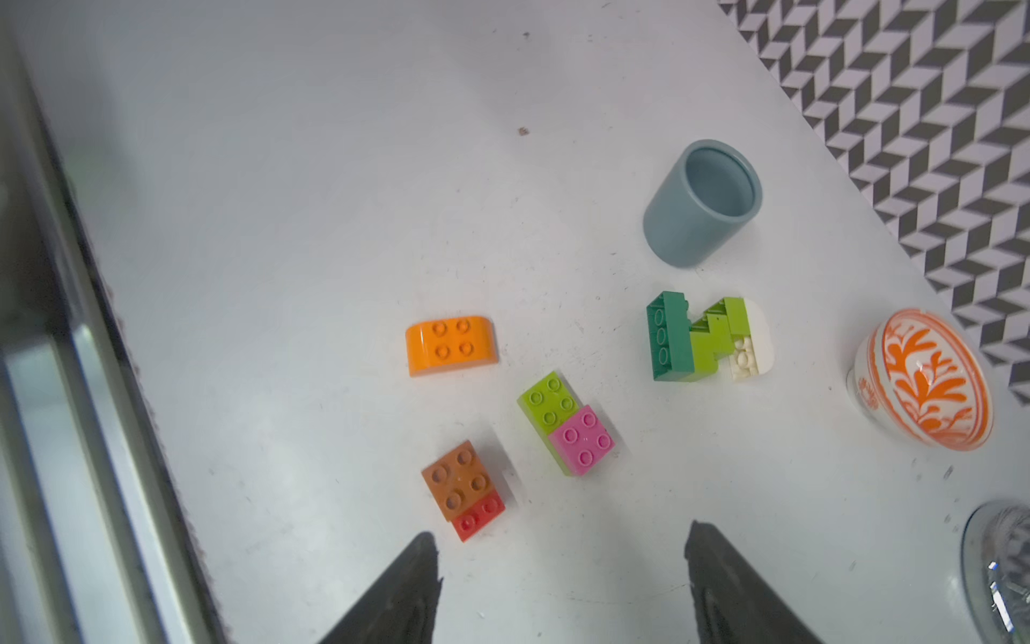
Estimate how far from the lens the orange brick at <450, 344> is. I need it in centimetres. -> Looks like 25.4 centimetres.
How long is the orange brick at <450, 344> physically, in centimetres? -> It measures roughly 6.2 centimetres.
